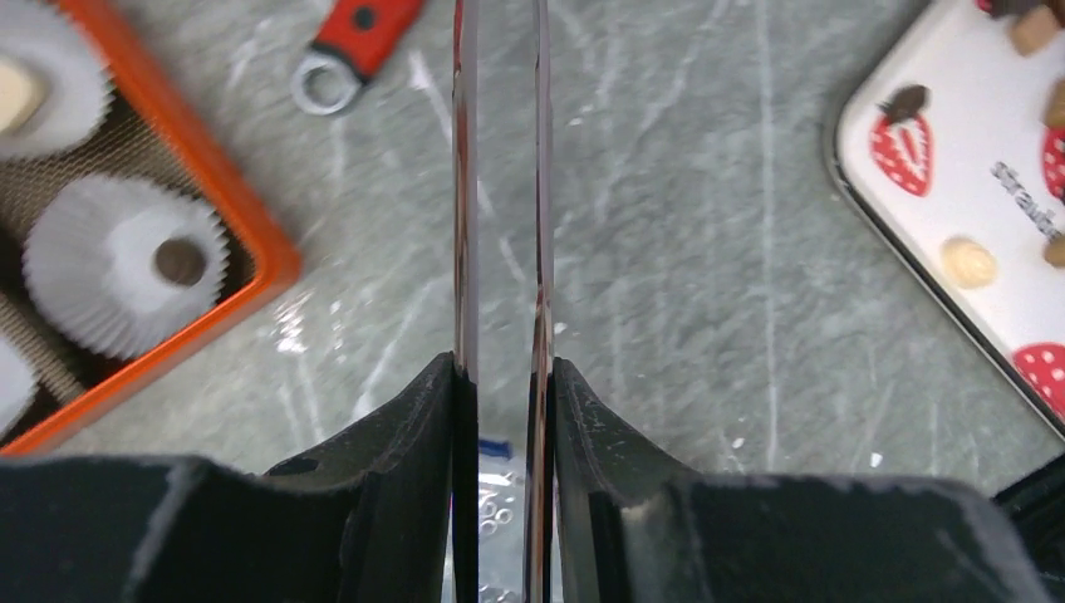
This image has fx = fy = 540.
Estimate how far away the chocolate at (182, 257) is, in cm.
27.6
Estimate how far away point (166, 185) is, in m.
0.254
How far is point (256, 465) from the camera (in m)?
0.299
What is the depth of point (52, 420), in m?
0.226
